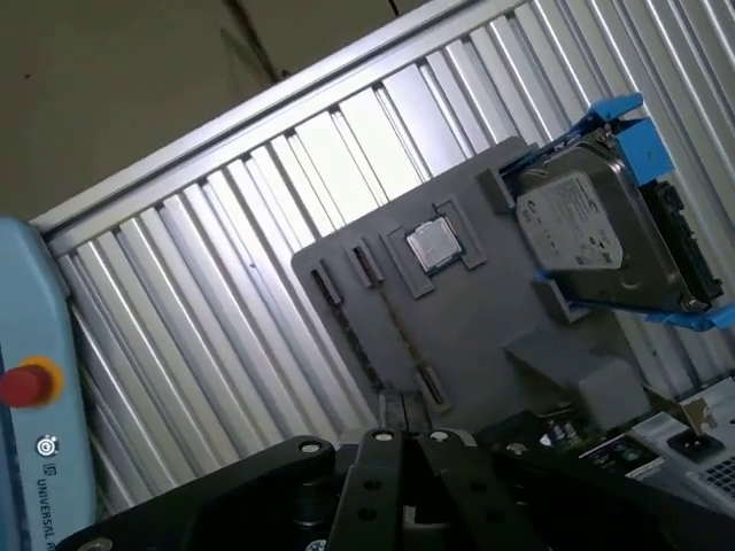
Depth estimate for the spot at (90, 146), please.
42.3 in
Based on this photo, what's the distance between the spot at (409, 215) and the spot at (90, 146)?
40.9 in
Say the depth of the spot at (2, 86).
42.0 in
Distance of the spot at (409, 215) from the lens?
13.8 in
Could you tell me how far apart the spot at (74, 57) and the spot at (488, 289) really are?
46.9 in
Is distance camera to the spot at (488, 289) smaller than 9 in? (Y/N)
N
